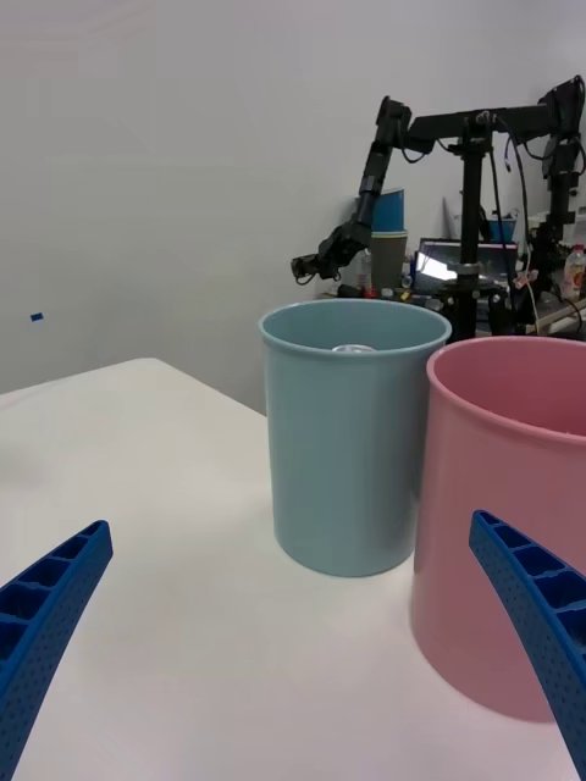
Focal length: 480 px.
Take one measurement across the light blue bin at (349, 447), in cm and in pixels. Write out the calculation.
Actual span ≈ 26.5 cm
Edges: (355, 300), (355, 576)
Apparent span = 576 - 300 = 276 px
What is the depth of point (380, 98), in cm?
190.1
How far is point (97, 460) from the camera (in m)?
0.630
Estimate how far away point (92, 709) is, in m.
0.332
